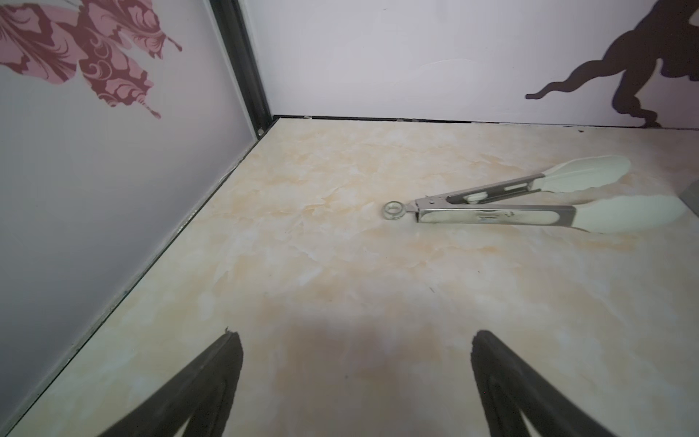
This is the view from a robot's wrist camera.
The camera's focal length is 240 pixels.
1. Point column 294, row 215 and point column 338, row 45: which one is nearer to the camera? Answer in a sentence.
That would be point column 294, row 215.
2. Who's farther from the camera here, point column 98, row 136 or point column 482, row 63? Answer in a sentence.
The farther one is point column 482, row 63.
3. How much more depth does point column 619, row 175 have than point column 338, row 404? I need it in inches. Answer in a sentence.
Point column 619, row 175 is 4.3 in farther back.
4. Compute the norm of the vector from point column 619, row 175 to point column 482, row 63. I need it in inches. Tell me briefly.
Roughly 8.8 in in a straight line.
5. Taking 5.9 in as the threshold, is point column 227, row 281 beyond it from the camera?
yes
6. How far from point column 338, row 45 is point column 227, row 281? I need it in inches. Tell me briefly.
About 14.2 in.
